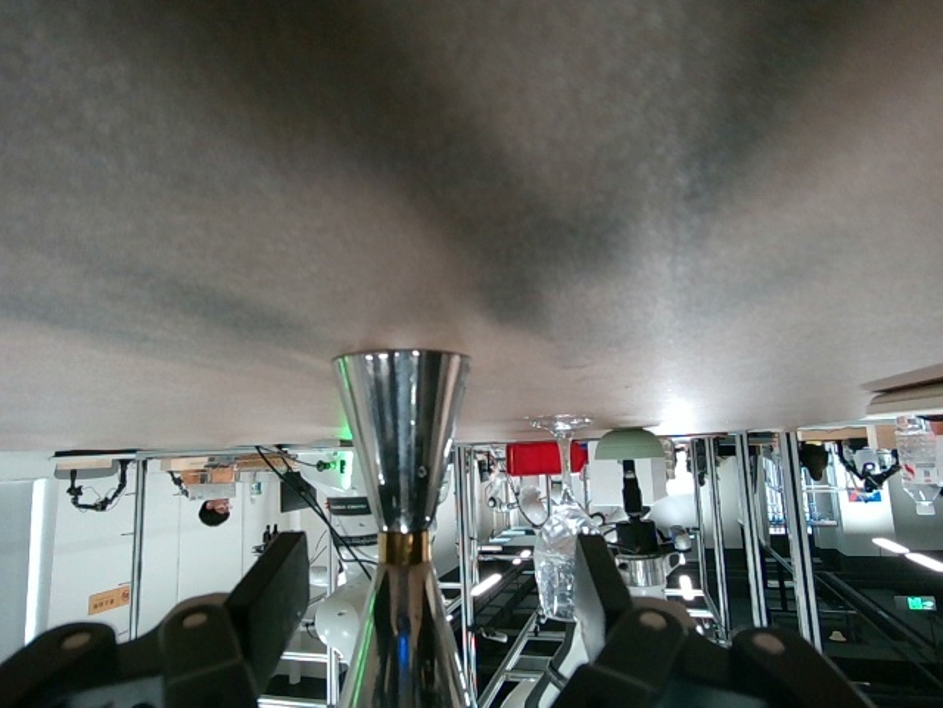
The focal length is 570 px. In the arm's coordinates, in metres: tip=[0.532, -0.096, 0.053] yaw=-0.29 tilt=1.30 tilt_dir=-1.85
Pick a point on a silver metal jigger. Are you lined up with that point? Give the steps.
Silver metal jigger: pixel (401, 394)
Spot straight below the gripper: (431, 396)
Error right in the image ~ -0.007 m
Error up in the image ~ 0.023 m
Image right, in the arm's axes = (cos(yaw), sin(yaw)) = (cos(-0.29), sin(-0.29)) = (0.958, -0.286)
Image up, in the arm's axes = (-sin(yaw), cos(yaw)) = (0.286, 0.958)
Move = error right * image right + error up * image up = -0.007 * (0.958, -0.286) + 0.023 * (0.286, 0.958) = (0.000, 0.024) m
Goal = tip + move = (0.532, -0.096) + (0.000, 0.024) = (0.532, -0.072) m
Length of the move = sqrt(0.000**2 + 0.024**2) = 0.024 m
Lined up (within 0.02 m)? 0.024 >= 0.02, so no
